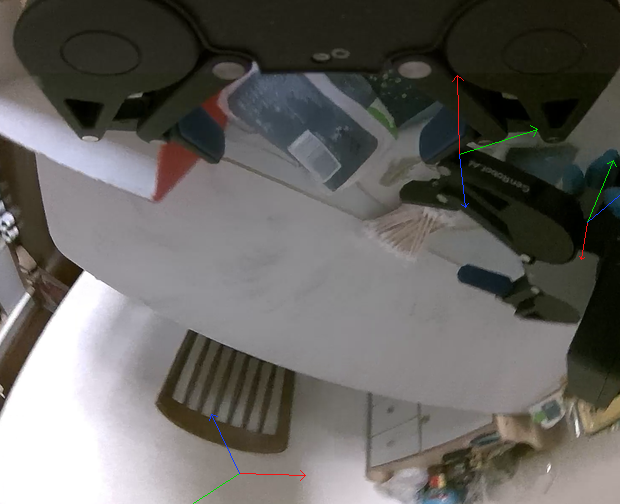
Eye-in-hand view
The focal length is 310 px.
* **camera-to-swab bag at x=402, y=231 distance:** 26.9 cm
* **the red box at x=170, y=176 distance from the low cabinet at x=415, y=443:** 99.9 cm
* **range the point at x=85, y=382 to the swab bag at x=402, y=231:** 107.9 cm
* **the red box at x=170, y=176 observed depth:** 17.2 cm
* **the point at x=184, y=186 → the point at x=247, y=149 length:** 8.1 cm
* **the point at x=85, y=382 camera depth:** 78.3 cm
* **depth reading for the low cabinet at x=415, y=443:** 81.4 cm
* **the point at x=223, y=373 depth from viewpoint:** 101.2 cm
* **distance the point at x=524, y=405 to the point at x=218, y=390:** 92.0 cm
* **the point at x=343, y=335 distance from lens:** 40.8 cm
